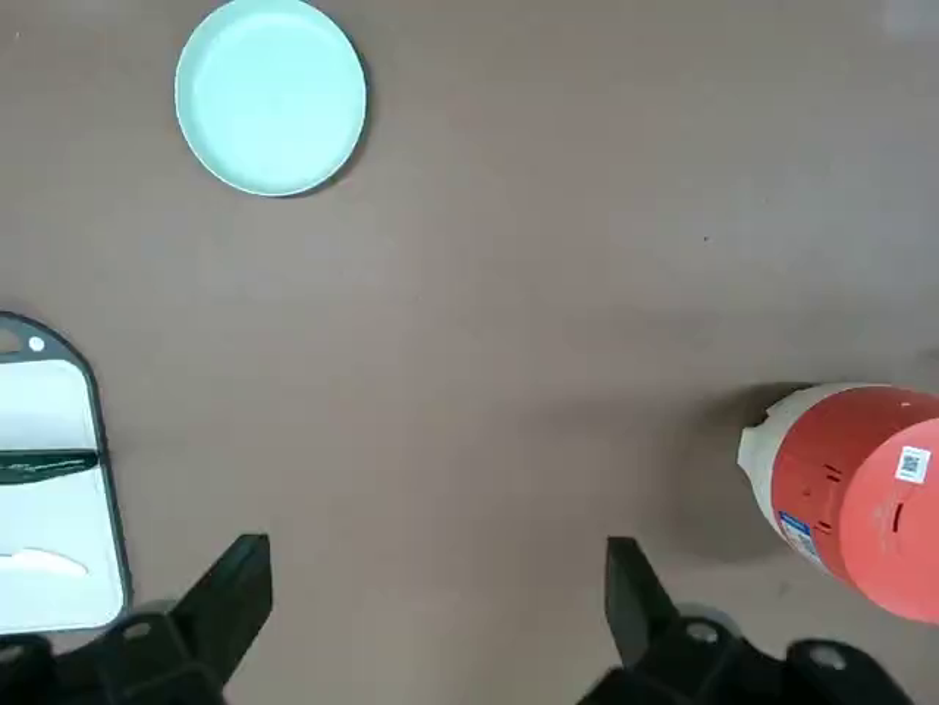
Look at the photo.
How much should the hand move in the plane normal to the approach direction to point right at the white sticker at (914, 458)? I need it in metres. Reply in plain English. Shift 0.336 m right and 0.057 m down.
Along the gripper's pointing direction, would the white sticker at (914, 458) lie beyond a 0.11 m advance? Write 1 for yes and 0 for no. 1
